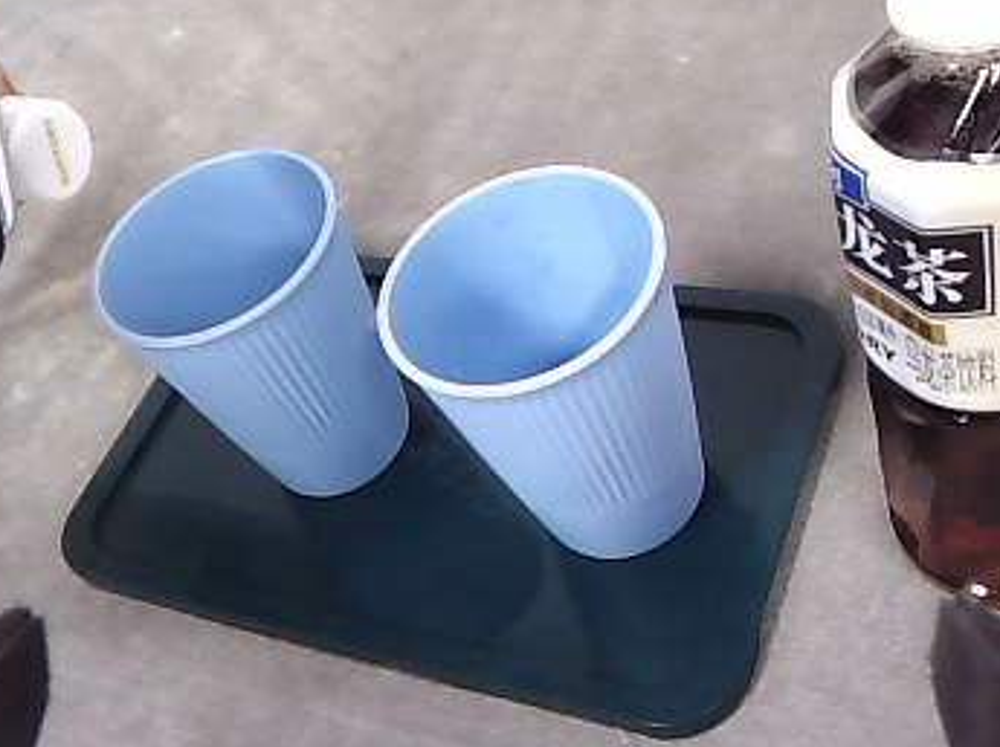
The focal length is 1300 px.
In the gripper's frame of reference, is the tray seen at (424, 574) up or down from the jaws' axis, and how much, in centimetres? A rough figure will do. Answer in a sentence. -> The up/down move of the end effector in its own frame that lines it up with the tray seen at (424, 574) is 16 cm down.
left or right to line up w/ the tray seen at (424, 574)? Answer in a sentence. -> For alignment with the tray seen at (424, 574), the direction of travel is left.
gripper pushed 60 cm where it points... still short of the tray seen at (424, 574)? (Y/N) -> N
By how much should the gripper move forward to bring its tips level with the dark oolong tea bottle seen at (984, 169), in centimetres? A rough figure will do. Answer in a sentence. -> Only counting the approach direction, the dark oolong tea bottle seen at (984, 169) is forward of the fingertip plane by 14 cm.
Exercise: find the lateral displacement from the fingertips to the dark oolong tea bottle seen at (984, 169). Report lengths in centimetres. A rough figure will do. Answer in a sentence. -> Taken left-right from the claw, the dark oolong tea bottle seen at (984, 169) is located 9 cm right.
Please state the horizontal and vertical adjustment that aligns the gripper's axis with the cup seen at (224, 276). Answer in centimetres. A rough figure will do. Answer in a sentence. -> The sideways and vertical offset from the gripper's axis to the cup seen at (224, 276) is 9 cm left and 7 cm down.
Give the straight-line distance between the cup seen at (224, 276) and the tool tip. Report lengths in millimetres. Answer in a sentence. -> Measured from the fingertips, the cup seen at (224, 276) is 348 mm away.
